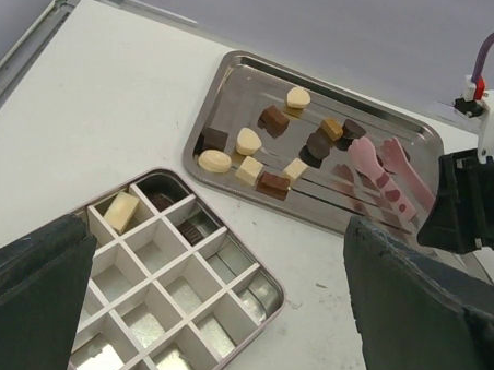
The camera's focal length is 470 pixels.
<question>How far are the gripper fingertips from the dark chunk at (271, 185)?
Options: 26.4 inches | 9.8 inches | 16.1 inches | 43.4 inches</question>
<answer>16.1 inches</answer>
